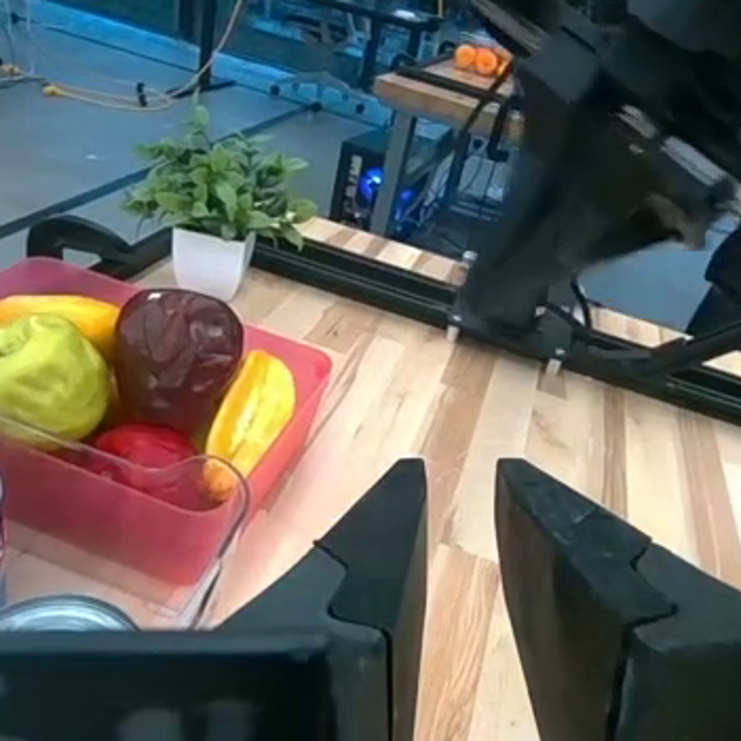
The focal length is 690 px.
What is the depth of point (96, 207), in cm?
273.3
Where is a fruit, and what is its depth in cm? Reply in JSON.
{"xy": [32, 374], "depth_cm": 35.2}
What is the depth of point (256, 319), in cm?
64.8
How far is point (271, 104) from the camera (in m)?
4.33
